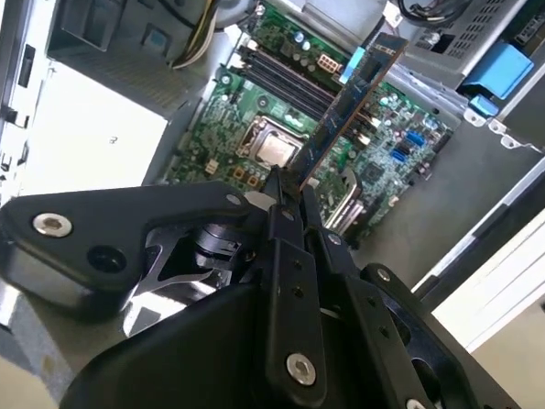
Query: How far does the spot at pixel column 328, row 235 lie from the point of view of this shot? No need to be exact.
Result: 5 inches
Query: How far does the ram at column 353, row 93 lie from the point of view of this shot? No need to be exact.
Result: 6 inches
Query: How far does the spot at pixel column 125, row 279 lie from the point of view of this shot? No need to be exact.
Result: 3 inches
Query: How far does the green motherboard at column 389, row 163 lie from the point of view of this shot? No need to be exact.
Result: 16 inches
Query: How far does the spot at pixel column 415, row 393 lie from the point of view of this shot? No need to be exact.
Result: 3 inches
Query: How far does the spot at pixel column 339, row 273 lie from the point of view of this shot? No need to be exact.
Result: 4 inches
Query: For this photo, is the spot at pixel column 58, row 214 or the spot at pixel column 114, row 185 closer to the camera?
Result: The spot at pixel column 58, row 214
